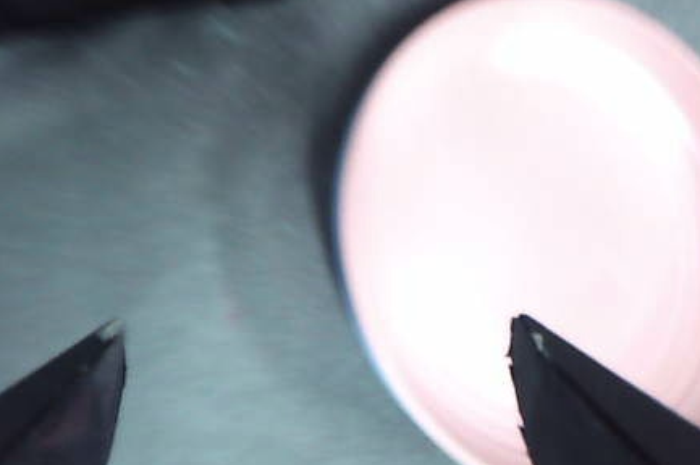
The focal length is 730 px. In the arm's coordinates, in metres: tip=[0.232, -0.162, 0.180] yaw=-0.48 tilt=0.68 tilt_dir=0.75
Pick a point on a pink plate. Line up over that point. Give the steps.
Pink plate: pixel (553, 165)
Spot straight below the gripper: (211, 359)
Offset right in the picture ≈ 0.146 m
Offset up in the picture ≈ 0.083 m
Picture right, in the arm's axes = (cos(yaw), sin(yaw)) = (cos(-0.48), sin(-0.48)) = (0.887, -0.462)
Picture up, in the arm's axes = (-sin(yaw), cos(yaw)) = (0.462, 0.887)
Move = offset right × picture right + offset up × picture up = 0.146 × (0.887, -0.462) + 0.083 × (0.462, 0.887) = (0.168, 0.006) m
New position = tip + move = (0.232, -0.162) + (0.168, 0.006) = (0.400, -0.156) m
Distance to move = √(0.168² + 0.006²) = 0.168 m
Lined up already (within 0.02 m)? 0.168 ≥ 0.02, so no
